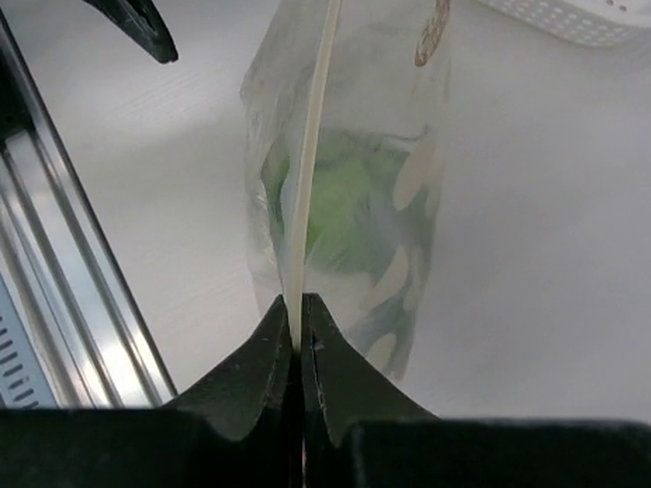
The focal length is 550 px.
Q1. How far into the scene is point [3, 308], counting from the camera?
A1. Approximately 456 millimeters

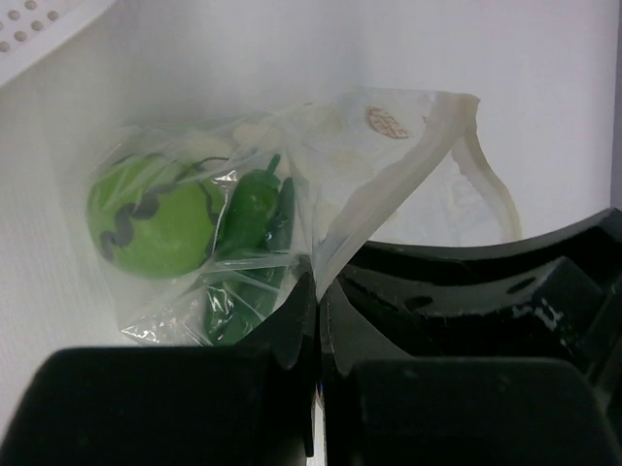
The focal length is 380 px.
Q2. How far into the scene is point [35, 320], counting from the camera?
A2. Approximately 263 millimeters

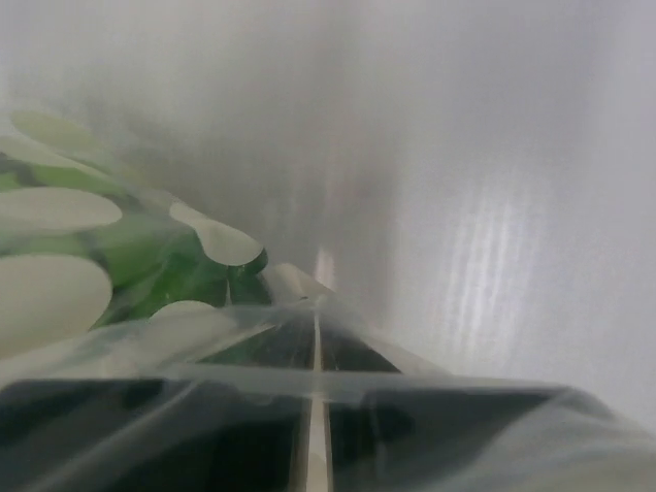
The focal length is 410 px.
Q3. How far into the scene is point [87, 435], counting from the camera?
A3. Approximately 31 millimeters

